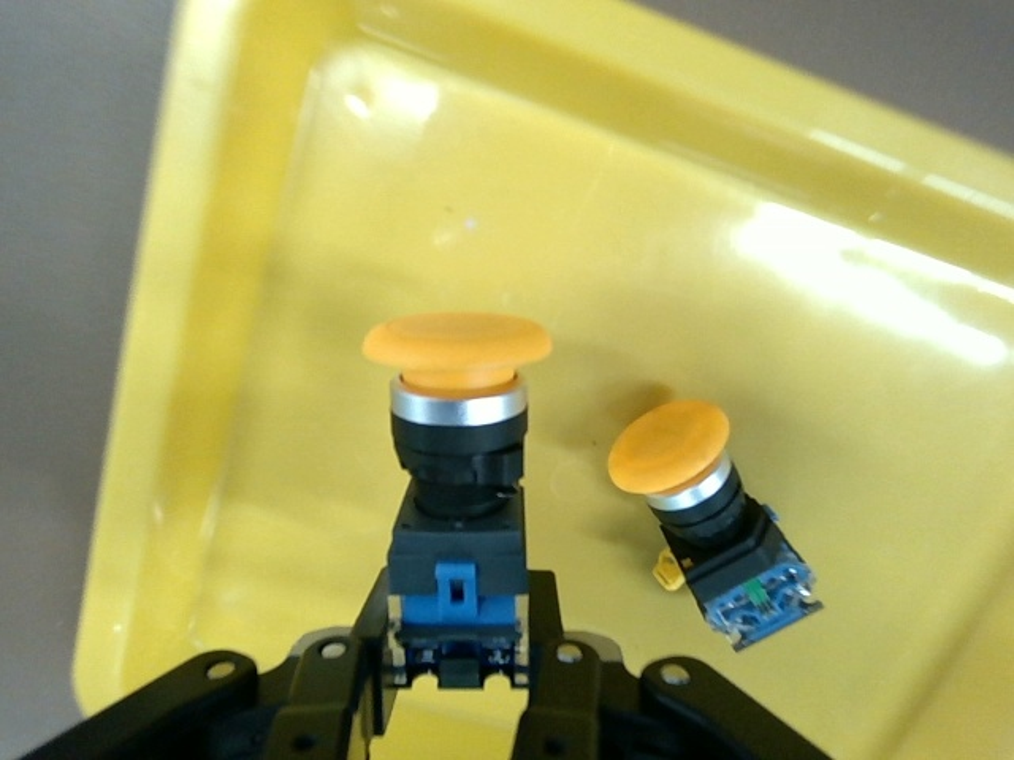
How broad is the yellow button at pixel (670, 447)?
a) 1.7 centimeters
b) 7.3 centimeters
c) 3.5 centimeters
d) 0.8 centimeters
c
